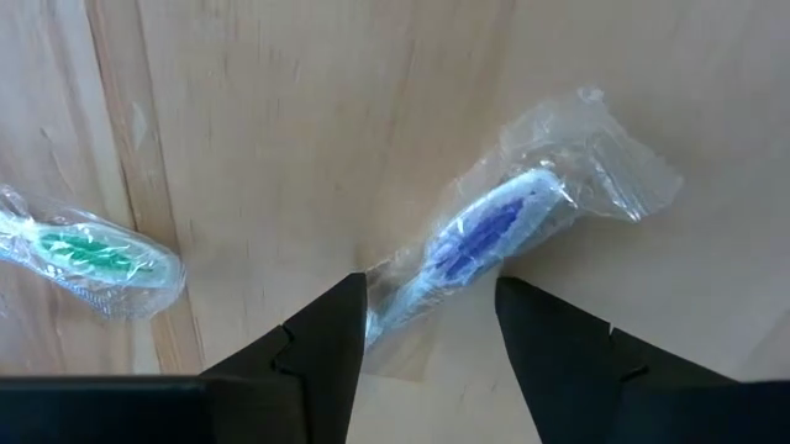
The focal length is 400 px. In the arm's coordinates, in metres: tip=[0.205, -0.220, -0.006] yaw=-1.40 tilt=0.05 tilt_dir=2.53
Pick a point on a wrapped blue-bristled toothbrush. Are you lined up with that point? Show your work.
Wrapped blue-bristled toothbrush: pixel (482, 234)
Going straight down, the gripper lands at: (434, 294)
Error right in the image ≈ 0.010 m
Error up in the image ≈ 0.022 m
Image right, in the arm's axes = (cos(yaw), sin(yaw)) = (cos(-1.40), sin(-1.40)) = (0.170, -0.985)
Image up, in the arm's axes = (-sin(yaw), cos(yaw)) = (0.985, 0.170)
Move = error right · image right + error up · image up = 0.010 · (0.170, -0.985) + 0.022 · (0.985, 0.170) = (0.023, -0.006) m
Goal = tip + move = (0.205, -0.220) + (0.023, -0.006) = (0.228, -0.226) m
Length of the move = √(0.023² + (-0.006)²) = 0.024 m
Lined up (within 0.02 m)? 0.024 ≥ 0.02, so no
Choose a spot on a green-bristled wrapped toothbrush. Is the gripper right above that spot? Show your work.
Green-bristled wrapped toothbrush: pixel (87, 253)
Going straight down, the gripper lands at: (434, 294)
Error right in the image ≈ -0.093 m
Error up in the image ≈ 0.012 m
Image right, in the arm's axes = (cos(yaw), sin(yaw)) = (cos(-1.40), sin(-1.40)) = (0.170, -0.985)
Image up, in the arm's axes = (-sin(yaw), cos(yaw)) = (0.985, 0.170)
Move = error right · image right + error up · image up = -0.093 · (0.170, -0.985) + 0.012 · (0.985, 0.170) = (-0.004, 0.094) m
Goal = tip + move = (0.205, -0.220) + (-0.004, 0.094) = (0.201, -0.126) m
Length of the move = √((-0.004)² + 0.094²) = 0.094 m
Lined up (within 0.02 m)? 0.094 ≥ 0.02, so no
